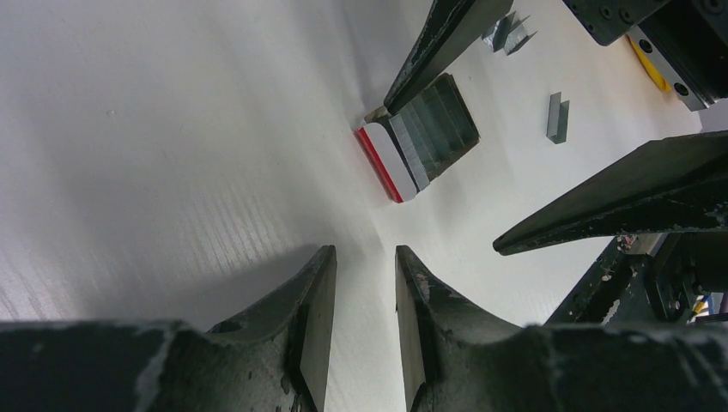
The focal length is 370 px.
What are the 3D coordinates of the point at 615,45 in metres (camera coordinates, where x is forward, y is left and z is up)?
(0.358, -0.239, 0.158)

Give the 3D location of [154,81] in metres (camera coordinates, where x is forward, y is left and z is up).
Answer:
(0.123, 0.072, 0.042)

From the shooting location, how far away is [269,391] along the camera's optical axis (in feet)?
0.185

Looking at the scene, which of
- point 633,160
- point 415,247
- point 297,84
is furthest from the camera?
point 415,247

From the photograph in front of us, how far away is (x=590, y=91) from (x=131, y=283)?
35.3cm

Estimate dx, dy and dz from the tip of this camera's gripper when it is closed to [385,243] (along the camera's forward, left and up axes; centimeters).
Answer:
(2.2, -0.9, 0.2)

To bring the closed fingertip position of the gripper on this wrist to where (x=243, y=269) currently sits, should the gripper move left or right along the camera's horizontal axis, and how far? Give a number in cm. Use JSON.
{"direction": "left", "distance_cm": 4.3}

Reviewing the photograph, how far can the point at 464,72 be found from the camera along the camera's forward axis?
0.716 feet

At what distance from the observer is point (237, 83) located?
13.9 cm

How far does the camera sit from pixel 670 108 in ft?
1.423

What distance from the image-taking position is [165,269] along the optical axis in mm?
119

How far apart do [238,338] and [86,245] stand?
0.250ft

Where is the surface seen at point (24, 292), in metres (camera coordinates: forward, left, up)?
(0.099, 0.093, -0.023)

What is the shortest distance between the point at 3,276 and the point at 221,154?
68mm

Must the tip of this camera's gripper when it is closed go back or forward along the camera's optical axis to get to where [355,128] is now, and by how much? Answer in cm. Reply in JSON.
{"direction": "forward", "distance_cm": 2.0}

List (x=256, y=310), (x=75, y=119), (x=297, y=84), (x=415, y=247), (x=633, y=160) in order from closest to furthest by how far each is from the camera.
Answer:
(x=256, y=310) → (x=75, y=119) → (x=633, y=160) → (x=297, y=84) → (x=415, y=247)

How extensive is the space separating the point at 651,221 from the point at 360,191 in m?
0.105

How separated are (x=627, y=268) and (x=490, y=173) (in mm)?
202

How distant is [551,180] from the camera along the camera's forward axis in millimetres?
262

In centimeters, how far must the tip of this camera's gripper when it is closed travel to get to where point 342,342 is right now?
3.9

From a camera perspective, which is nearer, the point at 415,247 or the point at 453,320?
the point at 453,320

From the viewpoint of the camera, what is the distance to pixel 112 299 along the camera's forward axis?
0.360 feet

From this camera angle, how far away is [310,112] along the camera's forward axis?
0.156 metres

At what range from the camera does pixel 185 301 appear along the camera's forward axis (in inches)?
4.76

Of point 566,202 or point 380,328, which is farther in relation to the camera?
point 380,328

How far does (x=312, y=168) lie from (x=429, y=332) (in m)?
0.099

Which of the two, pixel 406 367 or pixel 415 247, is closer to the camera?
pixel 406 367
